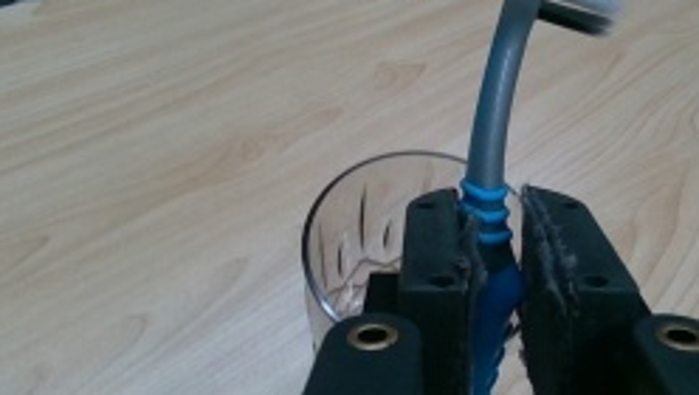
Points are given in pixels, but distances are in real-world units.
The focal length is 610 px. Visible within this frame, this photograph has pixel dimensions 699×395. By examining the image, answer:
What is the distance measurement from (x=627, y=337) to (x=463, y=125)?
0.296 metres

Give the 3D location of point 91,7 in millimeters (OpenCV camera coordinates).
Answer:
(-158, -118, 405)

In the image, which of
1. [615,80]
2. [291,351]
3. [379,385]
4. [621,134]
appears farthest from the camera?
[615,80]

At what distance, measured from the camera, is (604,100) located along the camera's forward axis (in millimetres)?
378

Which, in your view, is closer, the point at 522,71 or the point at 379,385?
the point at 379,385

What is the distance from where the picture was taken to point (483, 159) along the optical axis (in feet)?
0.335

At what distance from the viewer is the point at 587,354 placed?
7.5 centimetres

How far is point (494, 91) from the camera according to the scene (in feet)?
0.329

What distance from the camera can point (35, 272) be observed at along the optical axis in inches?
11.55

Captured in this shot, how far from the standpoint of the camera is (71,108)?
35.4 cm

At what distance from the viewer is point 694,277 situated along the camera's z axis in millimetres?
299

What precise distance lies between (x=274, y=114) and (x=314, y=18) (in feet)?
0.295

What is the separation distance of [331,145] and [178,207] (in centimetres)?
8.6

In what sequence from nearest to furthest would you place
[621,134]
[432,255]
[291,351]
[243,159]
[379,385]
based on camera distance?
[379,385] < [432,255] < [291,351] < [243,159] < [621,134]

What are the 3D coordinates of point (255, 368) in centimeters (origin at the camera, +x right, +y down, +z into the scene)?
(-3.9, 7.3, 26.8)

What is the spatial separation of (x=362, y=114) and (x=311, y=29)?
0.080 meters

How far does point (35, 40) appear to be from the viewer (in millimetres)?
383

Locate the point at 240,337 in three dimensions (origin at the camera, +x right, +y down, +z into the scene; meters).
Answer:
(-0.047, 0.061, 0.277)

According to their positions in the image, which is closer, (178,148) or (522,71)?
(178,148)

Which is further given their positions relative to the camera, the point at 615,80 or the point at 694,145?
the point at 615,80

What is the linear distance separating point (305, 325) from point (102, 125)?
6.35 inches

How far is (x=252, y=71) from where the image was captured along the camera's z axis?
377mm
